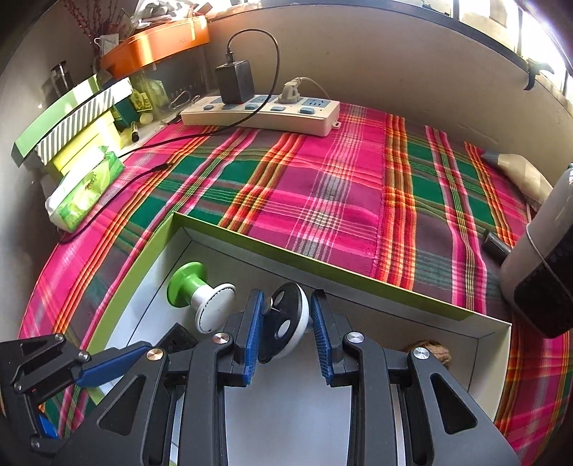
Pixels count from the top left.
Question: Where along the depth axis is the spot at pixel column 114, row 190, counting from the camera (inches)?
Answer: around 9.2 in

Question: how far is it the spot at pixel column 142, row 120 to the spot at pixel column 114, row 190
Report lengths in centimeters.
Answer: around 24.8 cm

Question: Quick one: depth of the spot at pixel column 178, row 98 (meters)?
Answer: around 0.376 m

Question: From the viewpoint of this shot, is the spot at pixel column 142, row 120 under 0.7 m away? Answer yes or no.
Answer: yes

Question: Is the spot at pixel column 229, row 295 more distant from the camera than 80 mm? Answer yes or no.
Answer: yes

